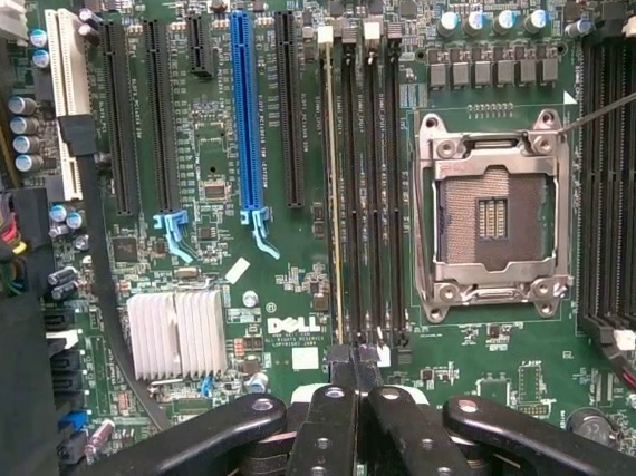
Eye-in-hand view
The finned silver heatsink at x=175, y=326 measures 45mm across.
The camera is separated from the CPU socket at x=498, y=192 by 213mm.
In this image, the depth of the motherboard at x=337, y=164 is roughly 212mm.
